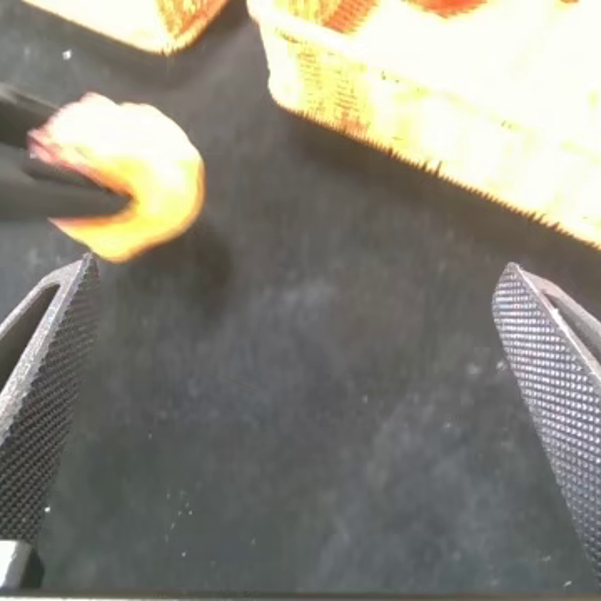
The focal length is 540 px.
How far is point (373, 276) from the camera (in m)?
0.29
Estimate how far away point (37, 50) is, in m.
0.43
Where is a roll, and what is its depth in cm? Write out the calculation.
Position in the image: (127, 176)
Opposite edges: (81, 99), (154, 245)
Size in the image = √((154 − 81)² + (245 − 99)²) = 163 px
Physical size ≈ 7.6 cm
Distance from the camera = focal length × physical size / size in the image = 540 × 7.6 / 163 = 25.2 cm
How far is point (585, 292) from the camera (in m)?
0.27
